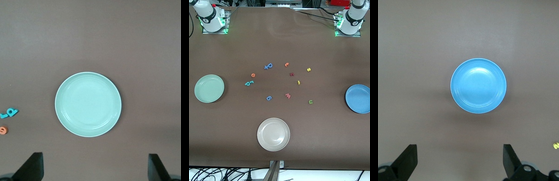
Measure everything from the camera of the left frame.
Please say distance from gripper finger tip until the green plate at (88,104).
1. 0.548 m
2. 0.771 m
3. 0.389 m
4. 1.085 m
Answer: 3. 0.389 m
